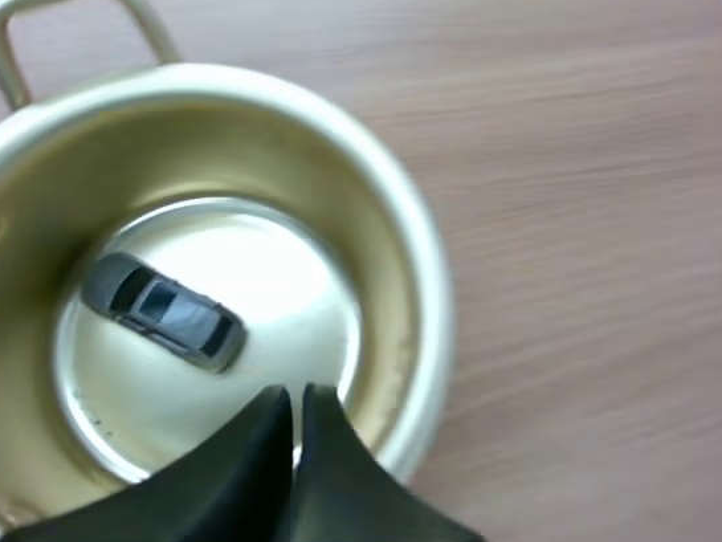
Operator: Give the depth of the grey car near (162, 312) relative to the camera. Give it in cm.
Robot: 19.7 centimetres
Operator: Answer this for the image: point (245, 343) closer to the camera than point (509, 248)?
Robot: yes
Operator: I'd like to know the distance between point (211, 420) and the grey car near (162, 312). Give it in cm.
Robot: 4.6 centimetres
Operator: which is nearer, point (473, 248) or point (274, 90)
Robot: point (274, 90)
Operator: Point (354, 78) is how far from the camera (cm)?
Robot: 26.4 centimetres
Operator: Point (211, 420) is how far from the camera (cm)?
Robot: 19.6 centimetres
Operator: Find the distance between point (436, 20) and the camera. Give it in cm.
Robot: 27.9 centimetres
